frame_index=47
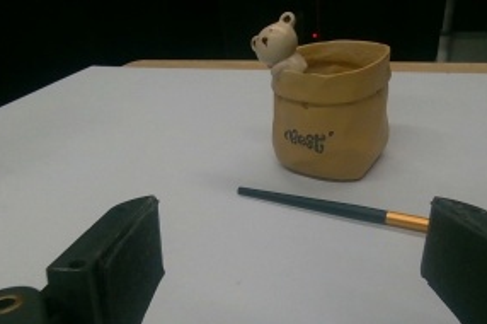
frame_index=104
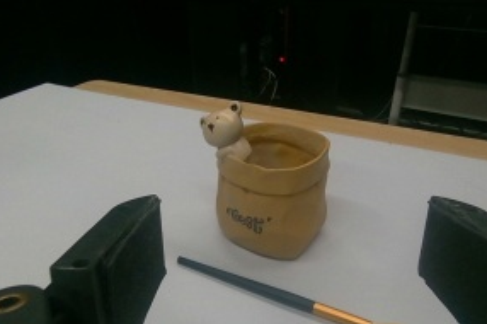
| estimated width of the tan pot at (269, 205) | 7.3 centimetres |
